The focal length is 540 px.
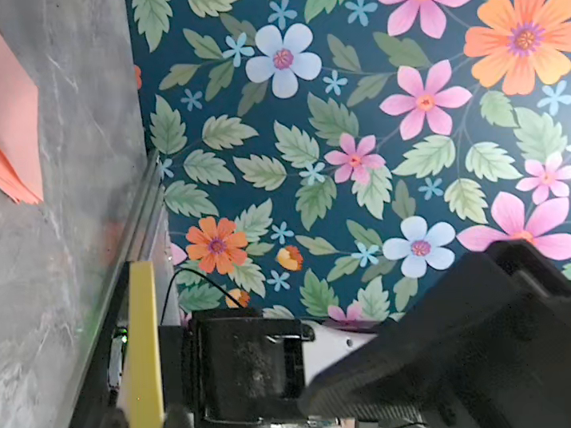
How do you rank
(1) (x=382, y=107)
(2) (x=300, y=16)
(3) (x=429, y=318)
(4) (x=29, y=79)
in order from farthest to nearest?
1. (1) (x=382, y=107)
2. (2) (x=300, y=16)
3. (4) (x=29, y=79)
4. (3) (x=429, y=318)

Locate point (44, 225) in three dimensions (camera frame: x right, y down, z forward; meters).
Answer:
(-0.153, 0.008, 0.320)

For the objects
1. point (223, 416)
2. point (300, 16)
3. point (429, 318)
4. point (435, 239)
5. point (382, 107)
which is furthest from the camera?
point (435, 239)

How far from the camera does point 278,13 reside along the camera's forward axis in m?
0.65

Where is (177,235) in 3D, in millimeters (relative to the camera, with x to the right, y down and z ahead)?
(-165, 30, 796)

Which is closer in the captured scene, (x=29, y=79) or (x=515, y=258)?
(x=515, y=258)

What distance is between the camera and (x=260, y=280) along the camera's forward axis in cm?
84.3

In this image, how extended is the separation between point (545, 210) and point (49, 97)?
2.263ft

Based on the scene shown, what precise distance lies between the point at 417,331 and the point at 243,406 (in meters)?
0.24

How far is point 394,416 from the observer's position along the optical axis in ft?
0.72

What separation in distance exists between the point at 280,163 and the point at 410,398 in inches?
21.93

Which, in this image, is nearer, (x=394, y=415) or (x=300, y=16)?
(x=394, y=415)

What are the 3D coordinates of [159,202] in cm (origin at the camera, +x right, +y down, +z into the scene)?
(-17.3, -1.4, 71.0)

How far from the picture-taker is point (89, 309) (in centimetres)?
40.7

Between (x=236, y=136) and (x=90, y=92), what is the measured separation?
31.7cm

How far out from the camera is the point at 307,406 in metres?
0.17

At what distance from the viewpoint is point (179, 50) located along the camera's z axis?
66.0 cm

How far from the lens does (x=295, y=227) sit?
2.635 feet

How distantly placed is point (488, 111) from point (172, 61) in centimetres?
40.2

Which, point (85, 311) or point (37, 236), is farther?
point (85, 311)

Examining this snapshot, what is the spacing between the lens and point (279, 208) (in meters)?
0.79

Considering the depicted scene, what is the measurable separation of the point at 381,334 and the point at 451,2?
1.917 ft

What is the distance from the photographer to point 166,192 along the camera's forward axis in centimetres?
75.9
